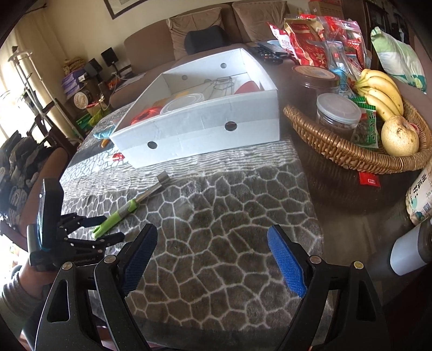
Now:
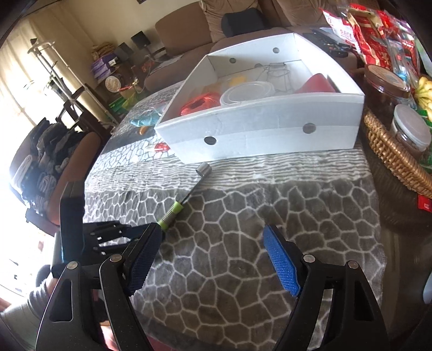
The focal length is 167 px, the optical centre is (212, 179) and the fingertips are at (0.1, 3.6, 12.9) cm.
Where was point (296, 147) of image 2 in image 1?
[225, 145]
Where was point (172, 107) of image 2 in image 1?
[124, 119]
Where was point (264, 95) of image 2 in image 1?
[192, 103]
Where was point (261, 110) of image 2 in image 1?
[187, 115]
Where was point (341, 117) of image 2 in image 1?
[258, 112]
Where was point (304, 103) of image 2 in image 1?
[222, 105]
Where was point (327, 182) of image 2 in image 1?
[252, 170]
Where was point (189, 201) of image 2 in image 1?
[137, 198]
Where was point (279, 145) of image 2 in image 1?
[209, 144]
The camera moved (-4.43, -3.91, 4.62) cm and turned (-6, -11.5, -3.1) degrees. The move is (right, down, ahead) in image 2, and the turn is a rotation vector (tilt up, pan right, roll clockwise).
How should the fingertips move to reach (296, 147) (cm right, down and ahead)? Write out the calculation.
In image 1: (225, 145)
Lens distortion: too large to triangulate
Depth by eye ≈ 22.2 cm
Right of the camera ≈ 12.5 cm
Down from the camera ≈ -4.7 cm
From the fingertips = (right, down, depth) − fingertips = (12.5, -4.7, 22.2) − (0.1, 3.6, 12.9) = (12.4, -8.3, 9.3) cm
Would closing now pinch that exact spot? no
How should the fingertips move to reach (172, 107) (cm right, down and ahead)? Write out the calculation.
In image 1: (124, 119)
Lens distortion: too large to triangulate
Depth by eye ≈ 28.2 cm
Right of the camera ≈ -7.4 cm
Down from the camera ≈ -13.2 cm
From the fingertips = (right, down, depth) − fingertips = (-7.4, -13.2, 28.2) − (0.1, 3.6, 12.9) = (-7.5, -16.8, 15.3) cm
Would closing now pinch that exact spot? no
